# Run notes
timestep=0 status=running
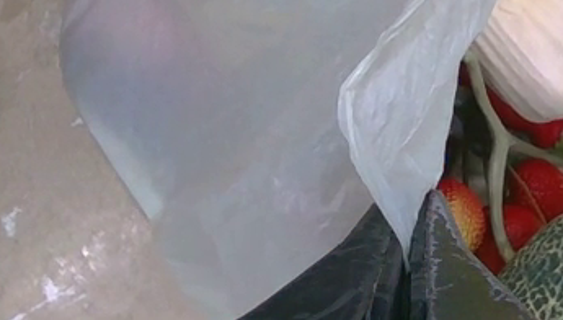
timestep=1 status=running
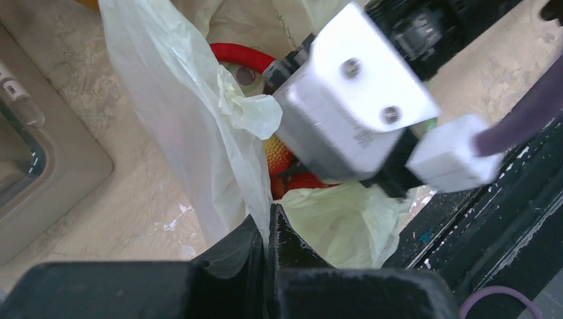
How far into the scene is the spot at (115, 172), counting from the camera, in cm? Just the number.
33.6

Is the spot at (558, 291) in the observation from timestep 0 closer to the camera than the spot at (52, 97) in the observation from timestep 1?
yes

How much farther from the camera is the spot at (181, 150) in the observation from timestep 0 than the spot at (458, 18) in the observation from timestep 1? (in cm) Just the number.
9.6

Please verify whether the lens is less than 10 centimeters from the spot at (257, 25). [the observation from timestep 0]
no

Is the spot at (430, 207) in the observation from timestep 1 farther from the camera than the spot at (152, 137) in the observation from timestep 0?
yes

